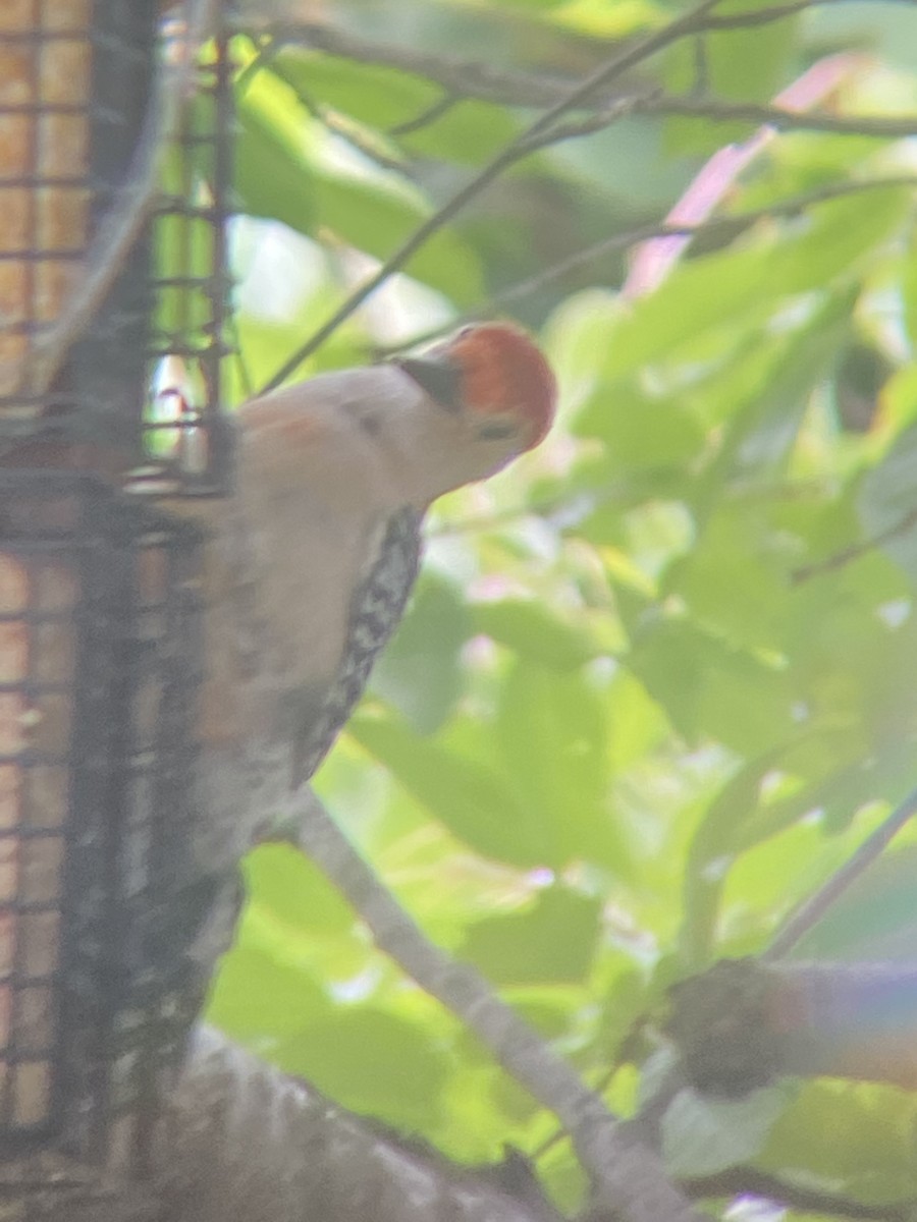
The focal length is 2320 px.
The depth of the red-bellied woodpecker at 337,552 is 499 millimeters.
